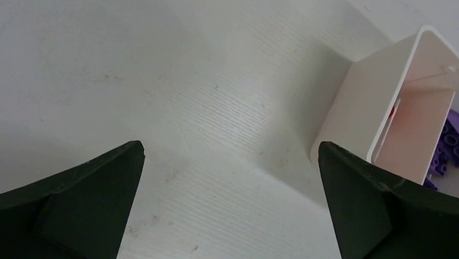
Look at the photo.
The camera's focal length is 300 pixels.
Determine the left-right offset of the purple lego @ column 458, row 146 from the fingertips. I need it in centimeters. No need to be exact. 24 centimeters right
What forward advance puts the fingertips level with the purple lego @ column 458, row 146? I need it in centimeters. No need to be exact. About 9 centimeters
